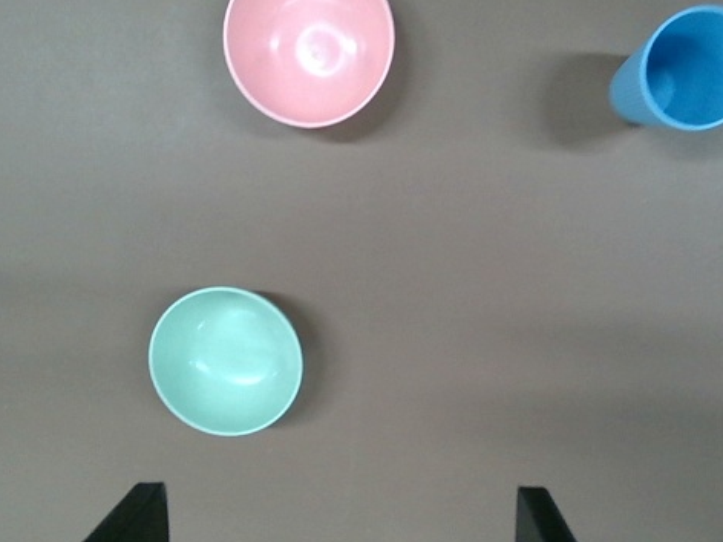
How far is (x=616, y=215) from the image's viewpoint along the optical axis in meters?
0.53

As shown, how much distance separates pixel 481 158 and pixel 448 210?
5.5cm

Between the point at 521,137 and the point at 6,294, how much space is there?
19.96 inches

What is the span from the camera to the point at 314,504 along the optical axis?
1.939ft

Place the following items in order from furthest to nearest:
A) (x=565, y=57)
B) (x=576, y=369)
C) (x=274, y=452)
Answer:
(x=274, y=452)
(x=576, y=369)
(x=565, y=57)

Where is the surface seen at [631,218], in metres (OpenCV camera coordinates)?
(0.245, -0.048, 0.525)

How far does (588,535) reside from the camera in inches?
22.58

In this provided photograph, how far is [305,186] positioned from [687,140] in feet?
1.12

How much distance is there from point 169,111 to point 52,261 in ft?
0.60

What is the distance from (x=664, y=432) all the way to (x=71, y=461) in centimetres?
58.7

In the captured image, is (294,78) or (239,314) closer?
(294,78)

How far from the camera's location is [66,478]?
1.991 feet

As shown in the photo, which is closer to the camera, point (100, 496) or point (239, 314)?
point (239, 314)

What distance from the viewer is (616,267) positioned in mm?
533

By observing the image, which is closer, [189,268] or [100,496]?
[189,268]

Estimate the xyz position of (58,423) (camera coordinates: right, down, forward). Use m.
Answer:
(-0.301, 0.152, 0.598)

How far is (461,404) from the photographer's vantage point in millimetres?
563

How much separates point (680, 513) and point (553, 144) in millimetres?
383

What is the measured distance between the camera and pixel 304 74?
51.9 centimetres

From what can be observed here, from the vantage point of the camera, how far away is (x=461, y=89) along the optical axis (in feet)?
1.71

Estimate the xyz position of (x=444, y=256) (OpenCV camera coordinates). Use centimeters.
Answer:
(7.7, -1.3, 54.3)

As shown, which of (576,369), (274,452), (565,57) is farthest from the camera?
(274,452)

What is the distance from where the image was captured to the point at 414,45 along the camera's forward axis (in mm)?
518
